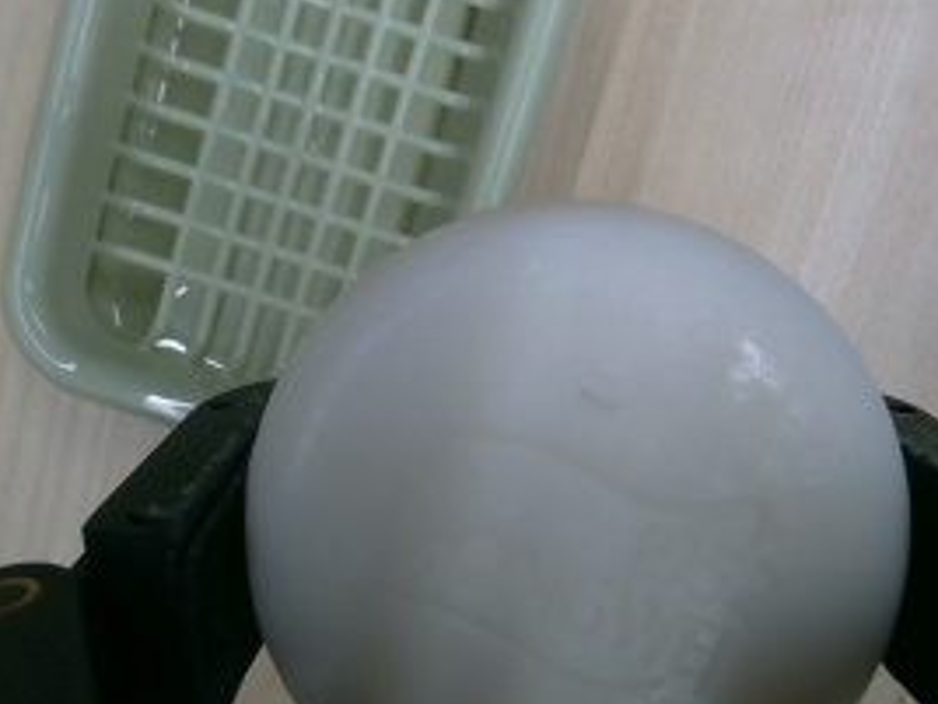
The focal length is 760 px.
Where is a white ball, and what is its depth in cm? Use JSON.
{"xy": [579, 488], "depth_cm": 6.5}
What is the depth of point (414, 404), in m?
0.066
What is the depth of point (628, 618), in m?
0.066
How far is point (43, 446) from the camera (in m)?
0.176
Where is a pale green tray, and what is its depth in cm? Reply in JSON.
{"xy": [288, 106], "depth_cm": 15.3}
